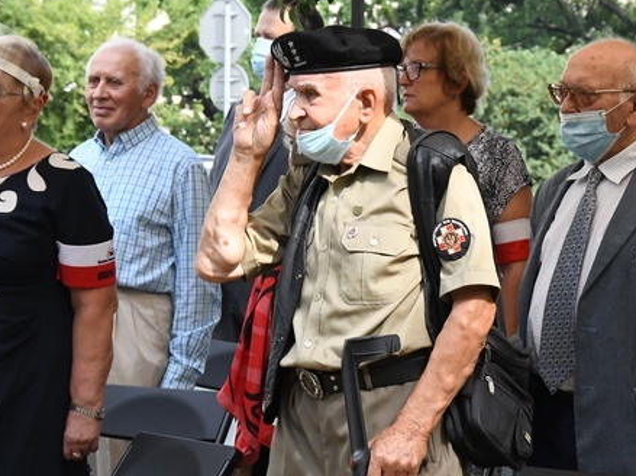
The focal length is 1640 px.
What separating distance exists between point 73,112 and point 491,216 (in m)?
17.4

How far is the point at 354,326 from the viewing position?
3.78 metres

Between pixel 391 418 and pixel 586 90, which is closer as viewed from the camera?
pixel 391 418

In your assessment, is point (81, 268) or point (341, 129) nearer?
point (341, 129)

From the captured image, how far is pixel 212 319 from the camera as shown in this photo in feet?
19.8

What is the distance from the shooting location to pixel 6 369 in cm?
486

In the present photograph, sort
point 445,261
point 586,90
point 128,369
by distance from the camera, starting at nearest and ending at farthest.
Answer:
1. point 445,261
2. point 586,90
3. point 128,369

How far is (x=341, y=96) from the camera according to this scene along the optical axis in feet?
12.7

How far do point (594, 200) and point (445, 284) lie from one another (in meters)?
1.22

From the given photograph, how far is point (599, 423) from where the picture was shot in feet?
15.1

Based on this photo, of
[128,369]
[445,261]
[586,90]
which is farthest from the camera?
[128,369]

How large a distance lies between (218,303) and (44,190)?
130cm

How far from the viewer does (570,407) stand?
4753mm

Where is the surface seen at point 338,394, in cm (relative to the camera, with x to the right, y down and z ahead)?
(5, 37, 384)

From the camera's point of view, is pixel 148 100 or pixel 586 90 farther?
pixel 148 100

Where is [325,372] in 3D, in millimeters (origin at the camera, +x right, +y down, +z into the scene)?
(17, 316, 3832)

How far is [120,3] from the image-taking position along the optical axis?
25.3 meters

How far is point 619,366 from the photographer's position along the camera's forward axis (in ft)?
15.0

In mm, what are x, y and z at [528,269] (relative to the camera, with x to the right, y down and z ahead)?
(637, 97, 4938)

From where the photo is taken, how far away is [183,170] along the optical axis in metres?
6.06

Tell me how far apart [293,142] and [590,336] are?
110cm

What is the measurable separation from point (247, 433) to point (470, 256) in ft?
3.95

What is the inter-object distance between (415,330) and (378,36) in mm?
709
